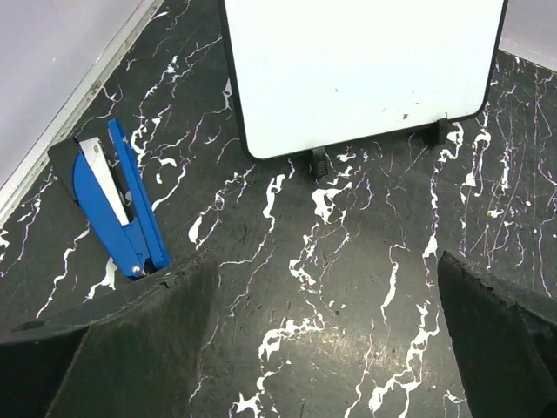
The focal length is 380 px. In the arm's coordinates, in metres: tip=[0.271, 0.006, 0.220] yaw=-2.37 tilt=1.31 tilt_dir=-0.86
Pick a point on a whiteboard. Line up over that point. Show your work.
Whiteboard: pixel (353, 69)
Where the gripper would land: (272, 327)
Gap right in the picture ≈ 0.052 m
Gap up in the picture ≈ 0.230 m
Picture right, in the arm's axes = (cos(yaw), sin(yaw)) = (cos(-2.37), sin(-2.37)) = (-0.717, -0.697)
Picture up, in the arm's axes = (-sin(yaw), cos(yaw)) = (0.697, -0.717)
Move = gap right * picture right + gap up * picture up = 0.052 * (-0.717, -0.697) + 0.230 * (0.697, -0.717) = (0.123, -0.201) m
Target = tip + move = (0.271, 0.006) + (0.123, -0.201) = (0.394, -0.195) m
Length of the move = sqrt(0.123^2 + (-0.201)^2) = 0.236 m
Lined up already (within 0.02 m)? 0.236 >= 0.02, so no
